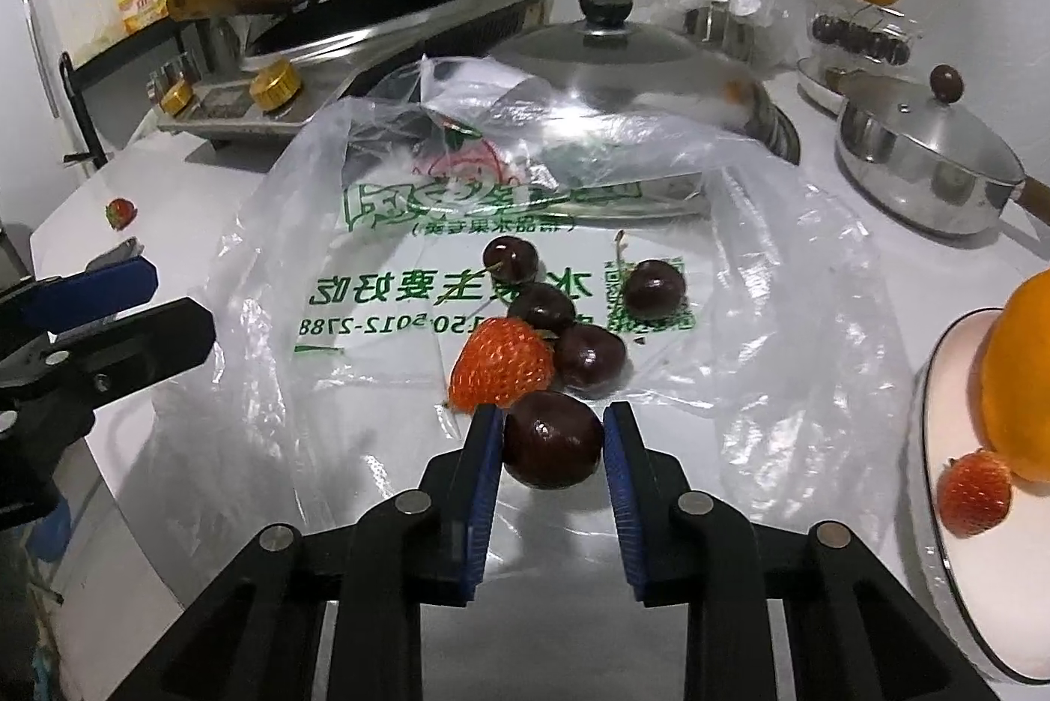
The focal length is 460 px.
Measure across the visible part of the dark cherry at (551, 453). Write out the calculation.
Physical size ≈ 2.6 cm
Edge pixels: (548, 488), (557, 392)
Size in pixels = √((557 - 548)² + (488 - 392)²) = 96 px
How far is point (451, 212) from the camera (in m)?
0.255
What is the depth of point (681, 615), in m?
0.116
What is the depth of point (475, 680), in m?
0.104
